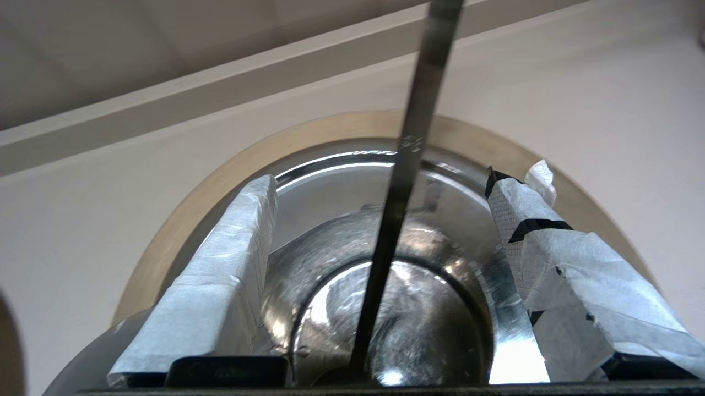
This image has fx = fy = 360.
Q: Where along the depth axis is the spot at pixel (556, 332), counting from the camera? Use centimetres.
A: About 7.7 centimetres.
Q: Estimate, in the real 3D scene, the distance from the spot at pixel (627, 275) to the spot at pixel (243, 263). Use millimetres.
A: Looks like 83 millimetres.
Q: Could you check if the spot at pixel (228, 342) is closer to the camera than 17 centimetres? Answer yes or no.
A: yes
